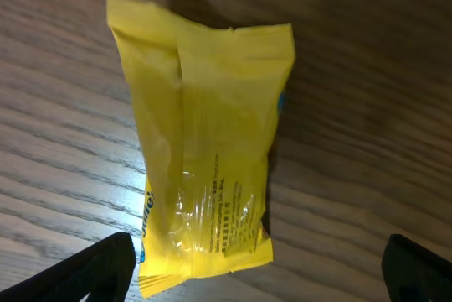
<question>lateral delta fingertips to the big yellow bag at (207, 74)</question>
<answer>Left by 15 millimeters</answer>
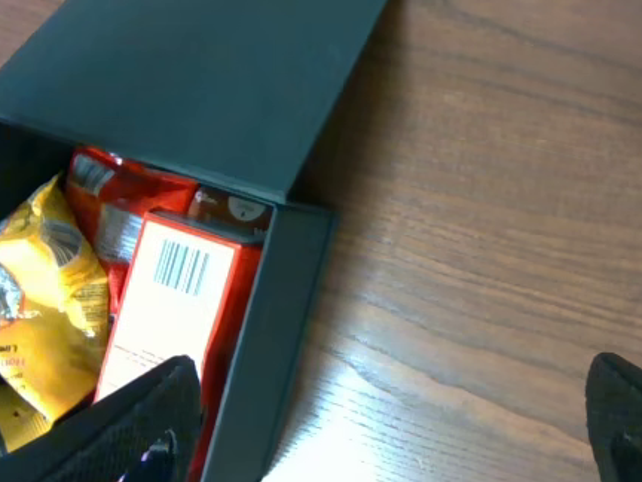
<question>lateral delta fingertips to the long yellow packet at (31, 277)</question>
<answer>Left by 195 millimeters</answer>
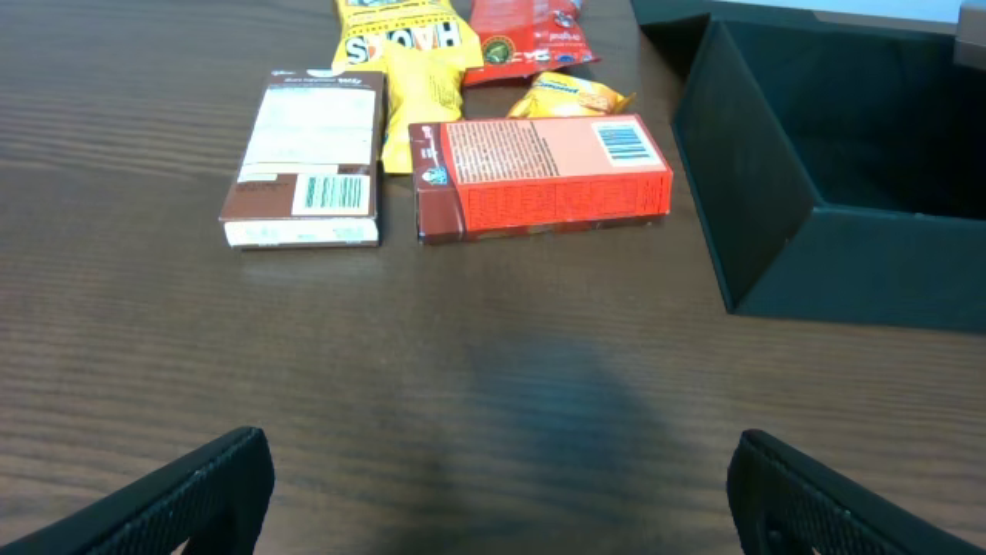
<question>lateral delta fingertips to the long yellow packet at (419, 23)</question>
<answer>Left by 59 millimeters</answer>
